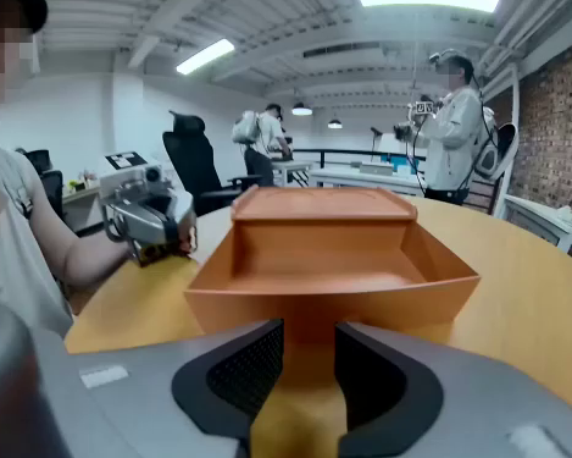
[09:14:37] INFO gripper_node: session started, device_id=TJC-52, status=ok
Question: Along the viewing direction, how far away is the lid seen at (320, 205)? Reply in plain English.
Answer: By my estimate, the lid seen at (320, 205) is 24.4 centimetres from the camera.

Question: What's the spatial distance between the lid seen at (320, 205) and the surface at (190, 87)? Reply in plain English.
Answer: Measured point to point, the lid seen at (320, 205) and the surface at (190, 87) are 477.7 centimetres apart.

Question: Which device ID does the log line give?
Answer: The log line gives the device ID as TJC-52.

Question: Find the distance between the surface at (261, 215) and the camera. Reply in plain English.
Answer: Measured from the camera, the surface at (261, 215) is 22.6 centimetres away.

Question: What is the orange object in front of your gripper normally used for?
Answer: It is normally used for holding or storing things.

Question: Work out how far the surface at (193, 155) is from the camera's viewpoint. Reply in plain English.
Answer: The distance from the camera to the surface at (193, 155) is 122.6 centimetres.

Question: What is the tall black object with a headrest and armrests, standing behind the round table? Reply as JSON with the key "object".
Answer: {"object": "office chair"}

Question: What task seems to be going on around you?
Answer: People seem to be using hand-held grippers at a table, perhaps to record demonstrations of handling a box.

